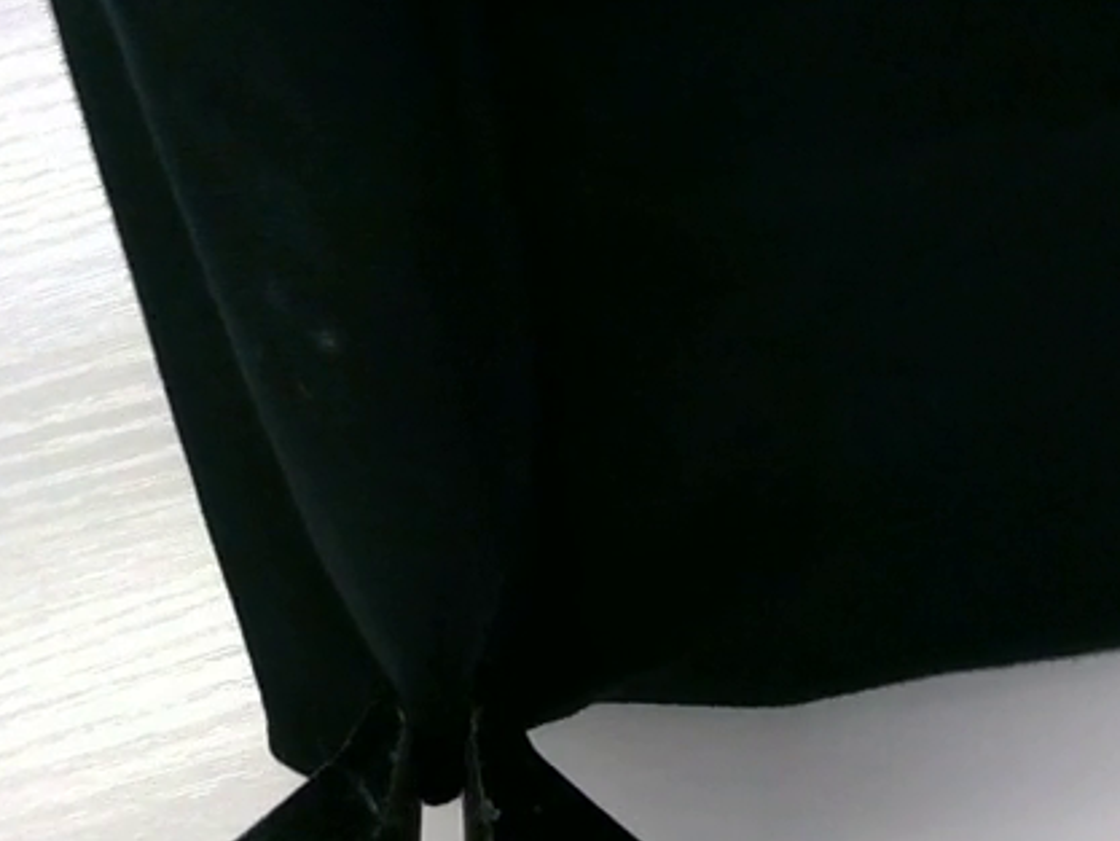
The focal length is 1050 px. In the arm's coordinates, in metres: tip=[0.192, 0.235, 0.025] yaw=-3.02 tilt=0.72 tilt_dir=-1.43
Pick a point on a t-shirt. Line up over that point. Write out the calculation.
T-shirt: at (804, 256)
Going straight down, the gripper lands at: (438, 700)
Gap right in the image ≈ 0.054 m
Gap up in the image ≈ 0.063 m
Image right, in the arm's axes = (cos(yaw), sin(yaw)) = (cos(-3.02), sin(-3.02)) = (-0.993, -0.121)
Image up, in the arm's axes = (-sin(yaw), cos(yaw)) = (0.121, -0.993)
Move = gap right · image right + gap up · image up = 0.054 · (-0.993, -0.121) + 0.063 · (0.121, -0.993) = (-0.046, -0.069) m
Target = tip + move = (0.192, 0.235) + (-0.046, -0.069) = (0.146, 0.166) m
Length of the move = √((-0.046)² + (-0.069)²) = 0.083 m
Lined up to begin with (within 0.02 m)? 0.083 ≥ 0.02, so no
